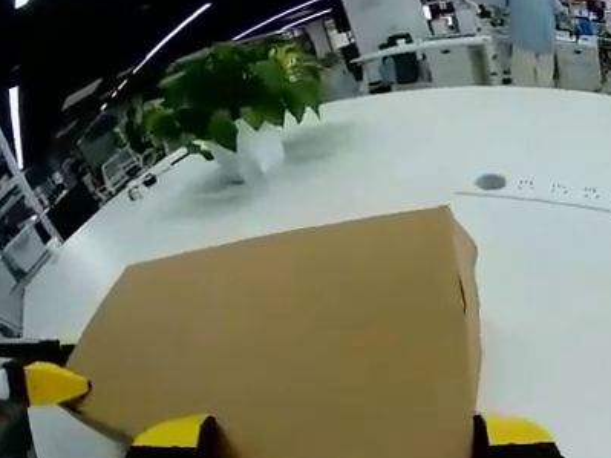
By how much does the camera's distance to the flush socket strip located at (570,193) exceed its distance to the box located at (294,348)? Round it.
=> Roughly 15 cm
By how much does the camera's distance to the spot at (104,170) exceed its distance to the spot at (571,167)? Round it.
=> Roughly 424 cm
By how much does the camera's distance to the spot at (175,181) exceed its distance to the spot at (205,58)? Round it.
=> Roughly 52 cm
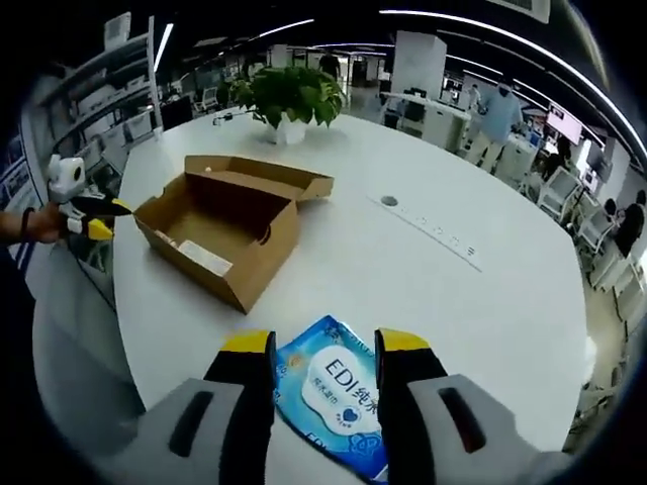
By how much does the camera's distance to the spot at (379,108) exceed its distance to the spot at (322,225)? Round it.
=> Roughly 345 cm
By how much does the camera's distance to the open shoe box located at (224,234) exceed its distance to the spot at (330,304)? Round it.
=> Roughly 8 cm
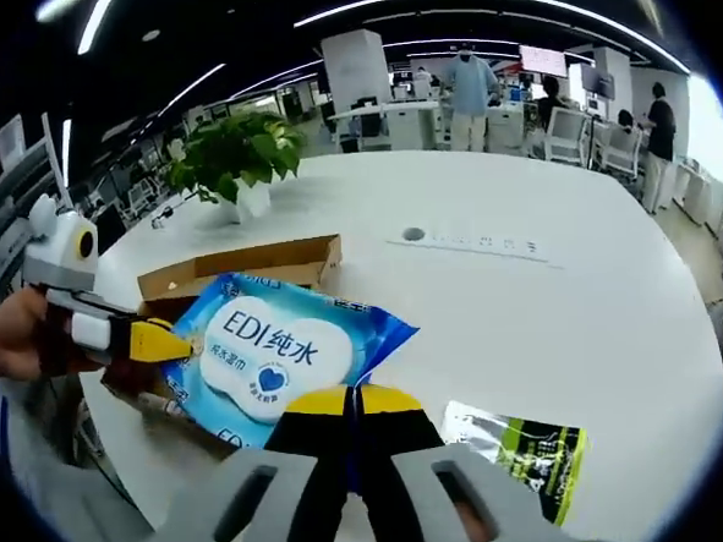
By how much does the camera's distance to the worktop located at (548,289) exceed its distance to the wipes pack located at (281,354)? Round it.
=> Roughly 16 cm
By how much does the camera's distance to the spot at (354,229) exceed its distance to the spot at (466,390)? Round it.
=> Roughly 27 cm
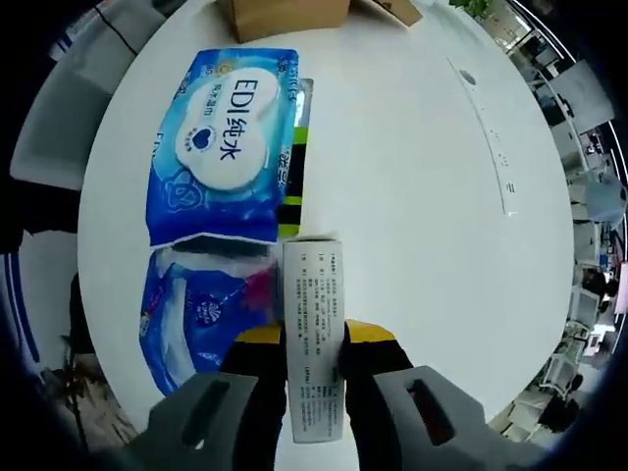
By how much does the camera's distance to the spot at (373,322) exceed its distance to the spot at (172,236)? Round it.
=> Roughly 4 cm
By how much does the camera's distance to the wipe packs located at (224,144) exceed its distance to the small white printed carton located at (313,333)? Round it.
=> Roughly 4 cm
